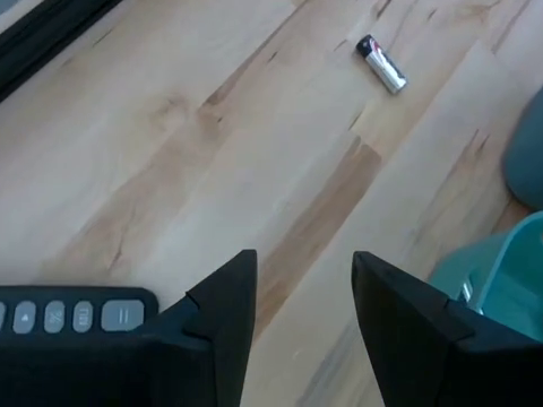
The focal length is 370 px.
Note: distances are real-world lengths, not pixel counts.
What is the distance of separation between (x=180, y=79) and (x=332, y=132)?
0.12 m

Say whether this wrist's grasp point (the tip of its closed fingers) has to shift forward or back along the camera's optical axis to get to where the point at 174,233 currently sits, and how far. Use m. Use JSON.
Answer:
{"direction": "forward", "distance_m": 0.127}

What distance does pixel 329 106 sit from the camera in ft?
0.90

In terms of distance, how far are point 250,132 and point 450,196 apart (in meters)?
0.16

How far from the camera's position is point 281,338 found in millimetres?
235

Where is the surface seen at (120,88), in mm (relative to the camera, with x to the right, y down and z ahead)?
(-103, -78, 250)

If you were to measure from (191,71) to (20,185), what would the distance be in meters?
0.13

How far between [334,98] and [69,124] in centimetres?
18.5

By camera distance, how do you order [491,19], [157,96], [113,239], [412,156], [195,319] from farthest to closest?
[491,19] → [412,156] → [157,96] → [113,239] → [195,319]

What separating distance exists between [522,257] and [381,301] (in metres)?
0.22

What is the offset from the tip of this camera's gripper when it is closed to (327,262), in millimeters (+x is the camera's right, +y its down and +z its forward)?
(28, 20, 141)

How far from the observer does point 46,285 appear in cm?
21.7

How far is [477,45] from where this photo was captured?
12.28 inches

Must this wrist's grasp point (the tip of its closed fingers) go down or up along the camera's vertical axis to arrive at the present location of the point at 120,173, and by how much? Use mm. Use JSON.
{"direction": "up", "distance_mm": 40}

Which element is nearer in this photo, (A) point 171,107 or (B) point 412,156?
(A) point 171,107

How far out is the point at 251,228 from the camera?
246 mm

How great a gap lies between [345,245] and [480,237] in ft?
0.35

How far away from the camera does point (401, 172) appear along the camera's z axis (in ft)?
0.90

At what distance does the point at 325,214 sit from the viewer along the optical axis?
0.845 feet

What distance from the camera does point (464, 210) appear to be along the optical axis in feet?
0.91

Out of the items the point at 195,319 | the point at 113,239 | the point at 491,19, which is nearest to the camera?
the point at 195,319

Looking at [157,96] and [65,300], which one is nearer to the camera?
[65,300]

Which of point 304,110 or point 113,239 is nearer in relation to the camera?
point 113,239

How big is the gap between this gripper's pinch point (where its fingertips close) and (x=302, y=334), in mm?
144

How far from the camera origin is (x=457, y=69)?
30.3cm

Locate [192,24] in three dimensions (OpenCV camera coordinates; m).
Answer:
(-0.058, -0.131, 0.269)

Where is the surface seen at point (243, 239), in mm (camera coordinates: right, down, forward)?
(-18, 24, 244)
